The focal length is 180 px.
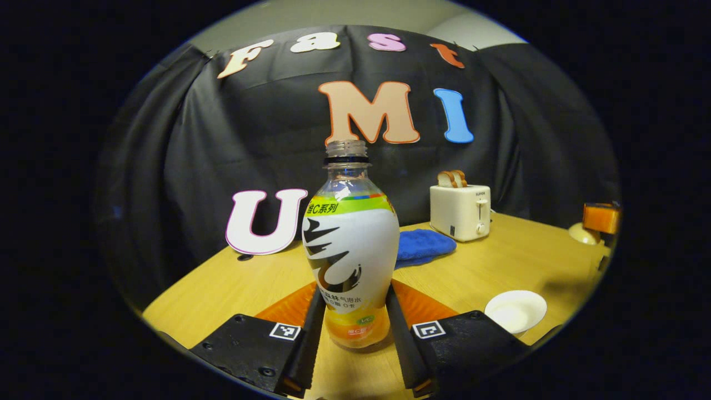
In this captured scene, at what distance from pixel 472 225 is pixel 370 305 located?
1.363 ft

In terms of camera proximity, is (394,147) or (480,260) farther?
(394,147)

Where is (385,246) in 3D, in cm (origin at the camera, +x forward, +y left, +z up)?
(9.0, -1.6, -2.6)

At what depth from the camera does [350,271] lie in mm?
86

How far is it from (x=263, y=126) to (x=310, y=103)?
196 millimetres

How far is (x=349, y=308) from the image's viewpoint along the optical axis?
0.096 meters

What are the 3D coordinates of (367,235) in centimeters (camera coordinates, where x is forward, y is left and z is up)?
(8.5, -0.6, -1.8)

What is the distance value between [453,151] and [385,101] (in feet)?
1.194

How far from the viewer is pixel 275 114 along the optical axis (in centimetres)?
51.8

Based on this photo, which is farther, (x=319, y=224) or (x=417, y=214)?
(x=417, y=214)

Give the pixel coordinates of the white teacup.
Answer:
[515,311]

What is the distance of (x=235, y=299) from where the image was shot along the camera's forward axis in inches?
8.93

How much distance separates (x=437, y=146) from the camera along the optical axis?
63.0 cm

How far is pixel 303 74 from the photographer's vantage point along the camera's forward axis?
0.498 meters

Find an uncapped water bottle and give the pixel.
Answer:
(351, 244)

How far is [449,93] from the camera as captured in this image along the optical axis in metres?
0.579

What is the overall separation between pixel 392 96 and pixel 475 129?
413mm

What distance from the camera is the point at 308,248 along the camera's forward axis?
3.74 inches

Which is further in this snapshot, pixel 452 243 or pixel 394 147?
pixel 394 147
